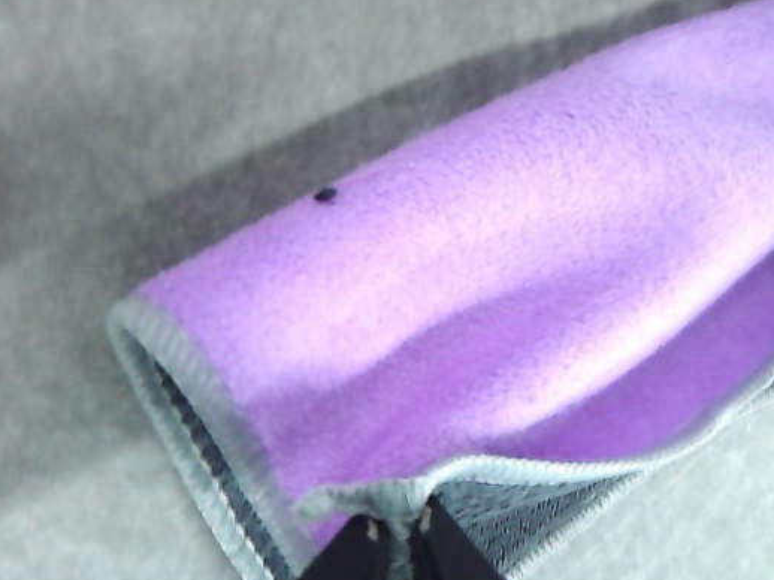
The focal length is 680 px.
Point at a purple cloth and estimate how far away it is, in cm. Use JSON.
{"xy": [564, 275], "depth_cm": 15.6}
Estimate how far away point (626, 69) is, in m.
0.170
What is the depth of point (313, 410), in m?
0.133
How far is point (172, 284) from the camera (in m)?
0.125
